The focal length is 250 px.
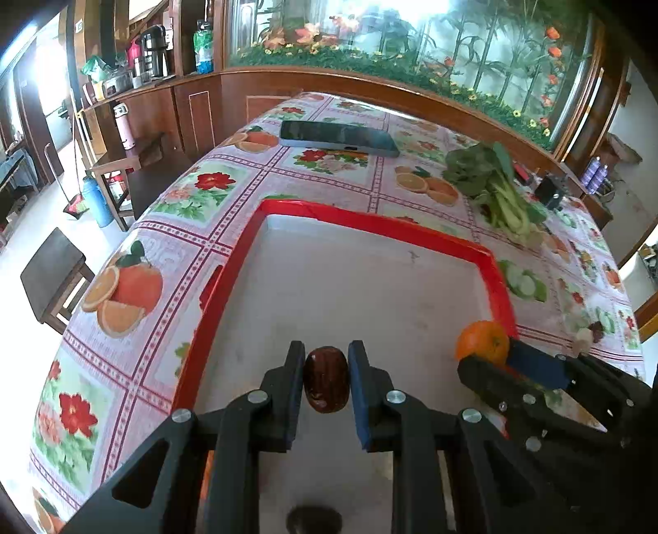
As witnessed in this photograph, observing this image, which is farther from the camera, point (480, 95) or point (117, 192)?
point (117, 192)

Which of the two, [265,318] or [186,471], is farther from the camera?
[265,318]

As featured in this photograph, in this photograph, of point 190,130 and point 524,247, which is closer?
point 524,247

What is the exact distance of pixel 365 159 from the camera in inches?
11.56

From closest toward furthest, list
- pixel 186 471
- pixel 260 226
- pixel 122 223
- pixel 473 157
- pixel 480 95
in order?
pixel 186 471 < pixel 260 226 < pixel 473 157 < pixel 480 95 < pixel 122 223

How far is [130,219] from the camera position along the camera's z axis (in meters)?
1.153

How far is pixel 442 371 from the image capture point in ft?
0.495

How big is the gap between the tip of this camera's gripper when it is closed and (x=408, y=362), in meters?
0.062

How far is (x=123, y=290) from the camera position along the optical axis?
14.6 cm

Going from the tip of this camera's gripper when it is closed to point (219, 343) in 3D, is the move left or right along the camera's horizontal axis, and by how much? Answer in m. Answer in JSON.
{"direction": "left", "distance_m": 0.064}

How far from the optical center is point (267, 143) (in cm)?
28.4

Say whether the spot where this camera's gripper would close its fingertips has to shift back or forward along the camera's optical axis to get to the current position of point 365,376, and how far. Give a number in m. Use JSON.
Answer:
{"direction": "back", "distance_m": 0.039}

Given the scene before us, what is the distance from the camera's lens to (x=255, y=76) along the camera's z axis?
0.832 m

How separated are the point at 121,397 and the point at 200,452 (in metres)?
0.102

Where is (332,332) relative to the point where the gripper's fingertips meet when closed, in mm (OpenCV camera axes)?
(5, -3, 28)

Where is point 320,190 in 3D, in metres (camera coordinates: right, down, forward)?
(-0.004, -0.093, 0.242)

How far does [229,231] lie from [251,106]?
45.56 inches

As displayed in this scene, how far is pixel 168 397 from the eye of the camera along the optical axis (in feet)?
0.391

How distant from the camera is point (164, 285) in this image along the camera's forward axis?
157mm

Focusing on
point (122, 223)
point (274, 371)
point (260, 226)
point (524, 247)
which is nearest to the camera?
point (274, 371)

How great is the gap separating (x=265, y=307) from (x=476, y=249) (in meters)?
0.173

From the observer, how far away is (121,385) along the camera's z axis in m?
0.113

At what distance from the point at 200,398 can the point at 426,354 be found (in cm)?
14.5

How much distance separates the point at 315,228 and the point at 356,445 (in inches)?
6.16

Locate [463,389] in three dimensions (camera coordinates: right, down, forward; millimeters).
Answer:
(96, 74, 144)

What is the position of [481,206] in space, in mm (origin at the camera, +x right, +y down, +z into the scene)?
(206, -100, 275)

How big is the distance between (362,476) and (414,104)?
122.2 centimetres
